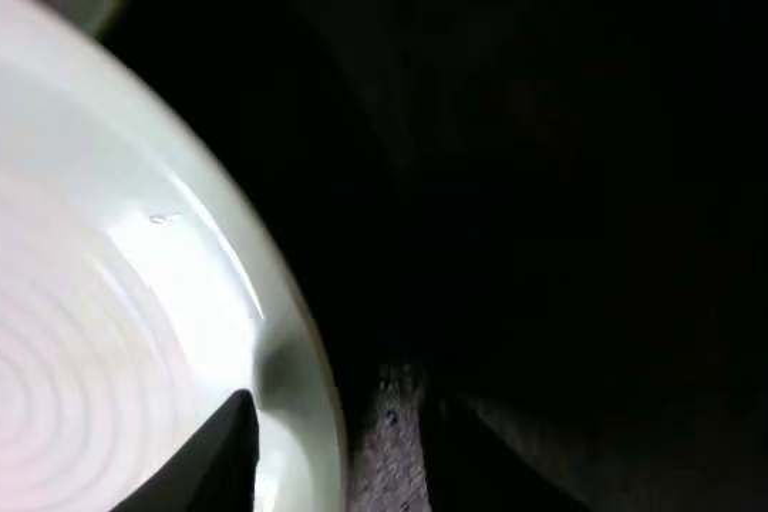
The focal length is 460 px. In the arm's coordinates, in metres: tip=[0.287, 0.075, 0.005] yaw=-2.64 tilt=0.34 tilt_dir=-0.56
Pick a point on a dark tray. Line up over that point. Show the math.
Dark tray: at (559, 169)
Where the gripper would land: (337, 393)
Offset right in the image: about 0.044 m
Offset up in the image: about 0.052 m
Image right, in the arm's axes = (cos(yaw), sin(yaw)) = (cos(-2.64), sin(-2.64)) = (-0.877, -0.481)
Image up, in the arm's axes = (-sin(yaw), cos(yaw)) = (0.481, -0.877)
Move = offset right * image right + offset up * image up = 0.044 * (-0.877, -0.481) + 0.052 * (0.481, -0.877) = (-0.014, -0.067) m
Goal = tip + move = (0.287, 0.075) + (-0.014, -0.067) = (0.273, 0.008) m
Length of the move = sqrt((-0.014)^2 + (-0.067)^2) = 0.068 m
Lined up to begin with (within 0.02 m)? 0.068 >= 0.02, so no
